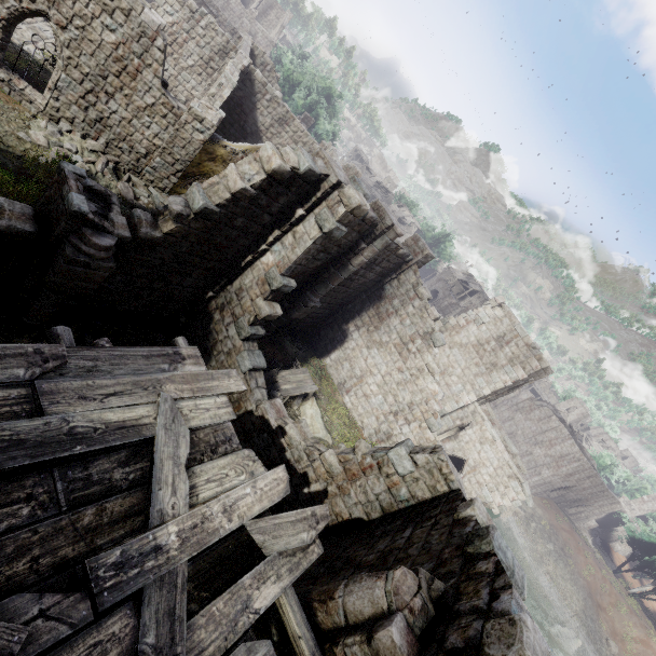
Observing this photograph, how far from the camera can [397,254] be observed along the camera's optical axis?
16.7 m

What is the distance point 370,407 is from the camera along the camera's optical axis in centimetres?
1898

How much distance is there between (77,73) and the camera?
45.2 ft

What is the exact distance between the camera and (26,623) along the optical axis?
212 centimetres

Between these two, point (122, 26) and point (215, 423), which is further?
point (122, 26)

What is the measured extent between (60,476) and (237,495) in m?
1.73

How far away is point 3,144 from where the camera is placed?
1225cm

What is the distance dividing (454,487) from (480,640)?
209 inches

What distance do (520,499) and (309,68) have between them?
75885mm

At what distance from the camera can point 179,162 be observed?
16155mm

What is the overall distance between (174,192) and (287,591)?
18151 mm

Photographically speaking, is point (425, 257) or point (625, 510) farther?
point (625, 510)

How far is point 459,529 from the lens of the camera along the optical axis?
5851 millimetres

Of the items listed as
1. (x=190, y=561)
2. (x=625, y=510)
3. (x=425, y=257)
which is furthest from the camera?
(x=625, y=510)

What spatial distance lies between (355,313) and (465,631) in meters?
16.8

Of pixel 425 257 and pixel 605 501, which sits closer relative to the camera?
pixel 425 257

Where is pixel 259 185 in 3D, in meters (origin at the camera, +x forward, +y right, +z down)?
(9.04, -1.80, -3.73)

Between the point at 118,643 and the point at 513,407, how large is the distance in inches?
2058

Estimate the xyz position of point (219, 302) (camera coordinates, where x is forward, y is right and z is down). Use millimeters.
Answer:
(12160, -3841, -891)

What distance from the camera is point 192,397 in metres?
4.30

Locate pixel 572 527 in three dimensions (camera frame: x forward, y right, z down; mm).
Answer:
(42216, 29682, 24221)

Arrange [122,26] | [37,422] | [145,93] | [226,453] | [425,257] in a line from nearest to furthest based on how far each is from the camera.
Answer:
[37,422] < [226,453] < [122,26] < [145,93] < [425,257]

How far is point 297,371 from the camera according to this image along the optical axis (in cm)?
1661
